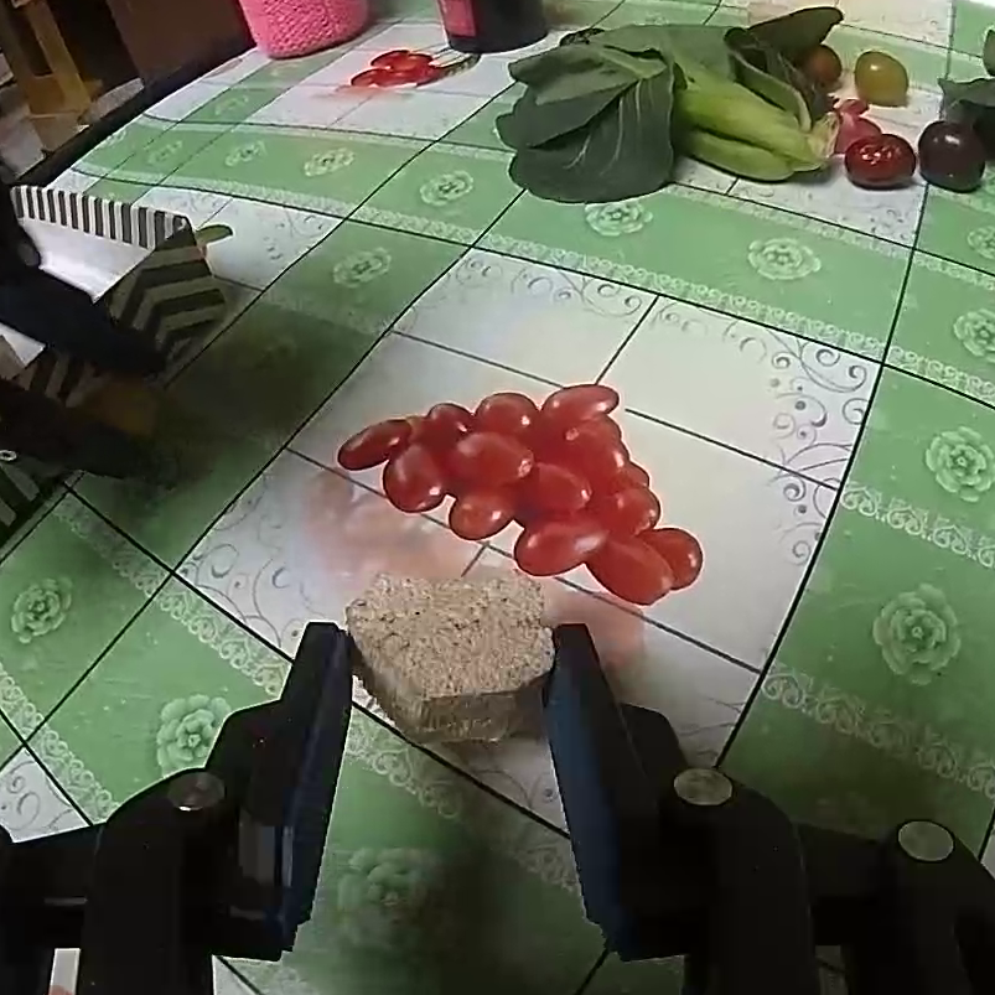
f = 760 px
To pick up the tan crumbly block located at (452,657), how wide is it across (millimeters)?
30 mm
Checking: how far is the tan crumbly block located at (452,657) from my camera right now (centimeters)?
10.8 cm
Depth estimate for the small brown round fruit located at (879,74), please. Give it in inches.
10.1 in
